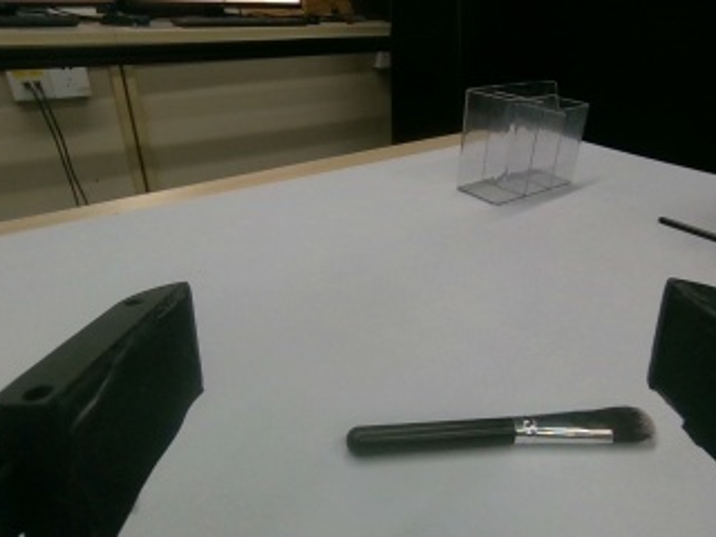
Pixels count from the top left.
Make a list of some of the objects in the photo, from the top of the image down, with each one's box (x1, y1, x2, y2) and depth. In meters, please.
1. white power outlet: [374, 51, 392, 69]; 1.842 m
2. white power outlet: [7, 67, 92, 101]; 1.208 m
3. clear plastic organizer: [459, 81, 588, 204]; 0.451 m
4. black makeup brush: [347, 407, 653, 454]; 0.224 m

